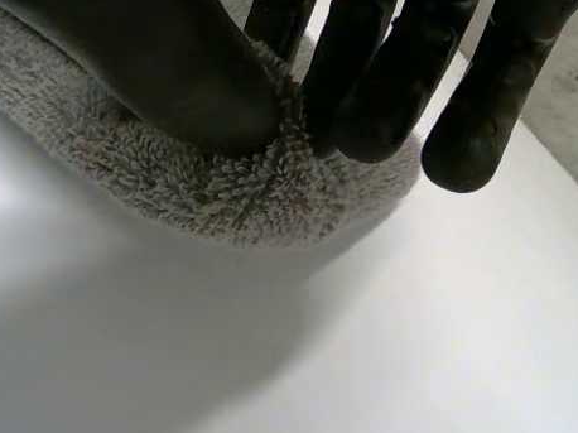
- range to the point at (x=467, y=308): 0.339 metres
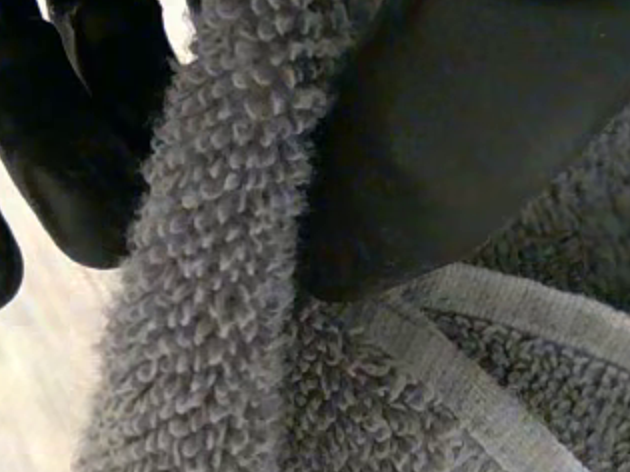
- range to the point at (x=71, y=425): 0.530 metres
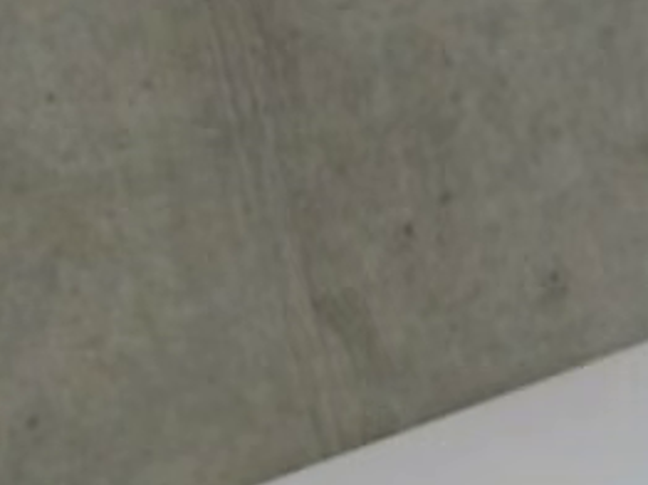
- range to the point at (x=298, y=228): 0.736 metres
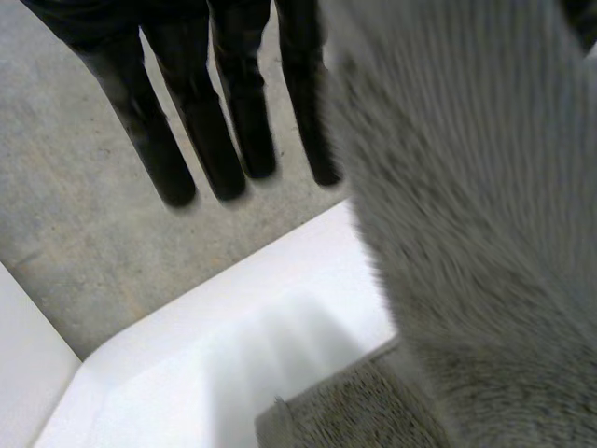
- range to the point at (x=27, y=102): 0.412 metres
